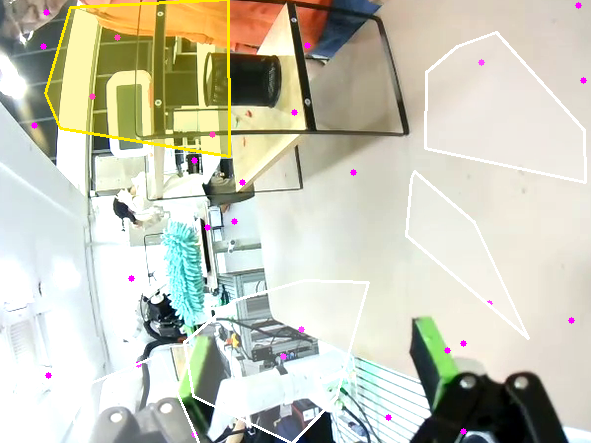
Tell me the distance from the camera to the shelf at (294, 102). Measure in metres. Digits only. 0.44
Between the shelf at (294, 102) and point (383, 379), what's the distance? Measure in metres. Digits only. 0.72
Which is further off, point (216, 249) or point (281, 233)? point (216, 249)
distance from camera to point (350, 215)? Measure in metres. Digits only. 0.66
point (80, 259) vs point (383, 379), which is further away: point (80, 259)
